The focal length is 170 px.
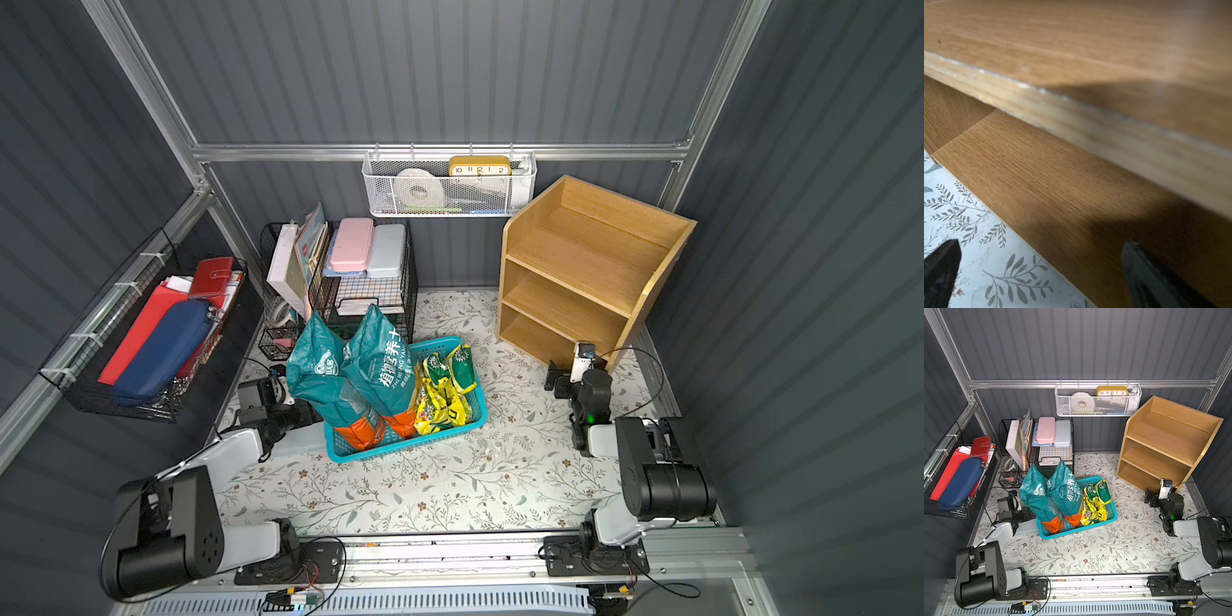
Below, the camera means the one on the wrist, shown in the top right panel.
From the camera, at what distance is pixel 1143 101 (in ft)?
0.17

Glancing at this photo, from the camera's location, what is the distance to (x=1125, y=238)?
0.579 ft

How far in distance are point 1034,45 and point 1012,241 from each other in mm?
171

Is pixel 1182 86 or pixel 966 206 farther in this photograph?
pixel 966 206

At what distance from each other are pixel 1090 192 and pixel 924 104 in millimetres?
245

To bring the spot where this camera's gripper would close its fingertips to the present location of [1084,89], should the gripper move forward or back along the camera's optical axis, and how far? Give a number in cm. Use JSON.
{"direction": "back", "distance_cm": 4.1}

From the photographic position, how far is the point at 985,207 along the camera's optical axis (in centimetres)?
19.0

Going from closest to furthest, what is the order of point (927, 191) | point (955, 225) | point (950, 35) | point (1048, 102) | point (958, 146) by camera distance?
1. point (1048, 102)
2. point (950, 35)
3. point (955, 225)
4. point (927, 191)
5. point (958, 146)

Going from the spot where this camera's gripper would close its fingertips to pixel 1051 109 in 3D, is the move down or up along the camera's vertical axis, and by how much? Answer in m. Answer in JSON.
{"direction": "up", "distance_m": 0.062}

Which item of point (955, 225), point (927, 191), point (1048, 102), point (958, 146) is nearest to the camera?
point (1048, 102)

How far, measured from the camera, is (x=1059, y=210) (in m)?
0.19

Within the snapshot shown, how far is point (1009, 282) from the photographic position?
0.15 meters

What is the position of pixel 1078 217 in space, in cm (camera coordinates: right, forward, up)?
(-0.1, 18.3, -6.1)

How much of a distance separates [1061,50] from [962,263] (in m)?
0.19

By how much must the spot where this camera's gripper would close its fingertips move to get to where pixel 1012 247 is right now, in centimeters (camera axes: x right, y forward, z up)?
(-4.8, 7.4, -4.0)

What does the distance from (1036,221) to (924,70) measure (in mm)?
151

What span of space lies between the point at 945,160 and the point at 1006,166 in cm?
9.2

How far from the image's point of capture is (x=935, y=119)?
0.709 ft

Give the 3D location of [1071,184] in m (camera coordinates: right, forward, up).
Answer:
(-0.009, 0.207, -0.033)

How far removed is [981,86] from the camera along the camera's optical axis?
0.06 m

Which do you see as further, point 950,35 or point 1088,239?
point 1088,239

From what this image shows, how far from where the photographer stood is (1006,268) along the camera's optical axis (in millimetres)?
156

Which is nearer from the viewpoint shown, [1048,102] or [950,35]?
[1048,102]

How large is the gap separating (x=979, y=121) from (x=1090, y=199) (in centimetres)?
22.3

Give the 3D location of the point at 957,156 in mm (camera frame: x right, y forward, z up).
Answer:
(-174, 220, -4)

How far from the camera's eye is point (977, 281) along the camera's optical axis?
0.14 meters

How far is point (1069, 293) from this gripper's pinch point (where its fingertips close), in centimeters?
8.7
